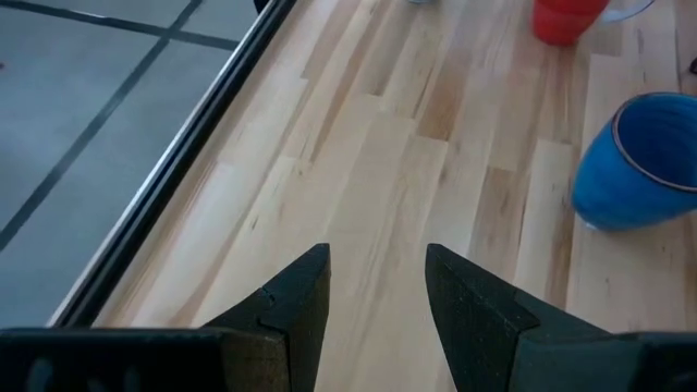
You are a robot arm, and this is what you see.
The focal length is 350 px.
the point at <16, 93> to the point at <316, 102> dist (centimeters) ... 221.5
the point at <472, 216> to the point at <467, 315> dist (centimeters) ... 28.4
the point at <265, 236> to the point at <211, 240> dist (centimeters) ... 5.7
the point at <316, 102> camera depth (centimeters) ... 43.3
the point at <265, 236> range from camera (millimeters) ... 359
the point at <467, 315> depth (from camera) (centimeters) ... 7.8
